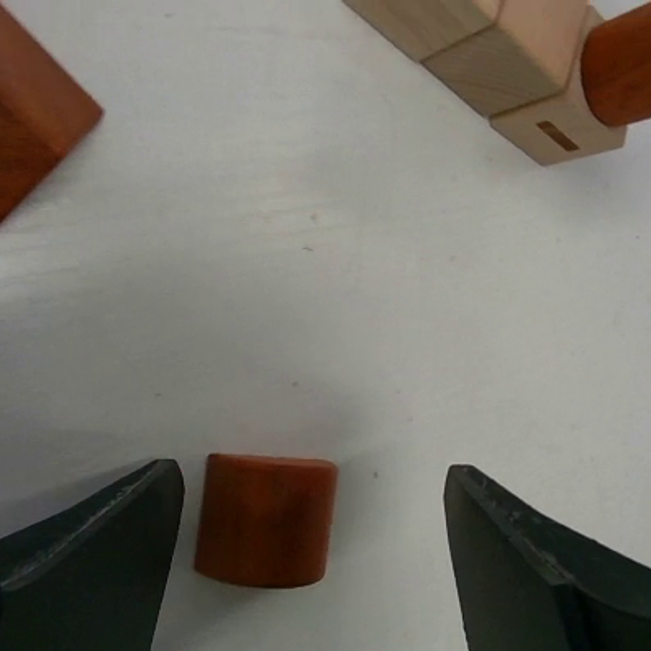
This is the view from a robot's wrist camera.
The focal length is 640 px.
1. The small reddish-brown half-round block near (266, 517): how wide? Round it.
I'd put it at 3 cm.
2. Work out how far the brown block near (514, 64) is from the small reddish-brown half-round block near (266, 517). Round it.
Roughly 14 cm.
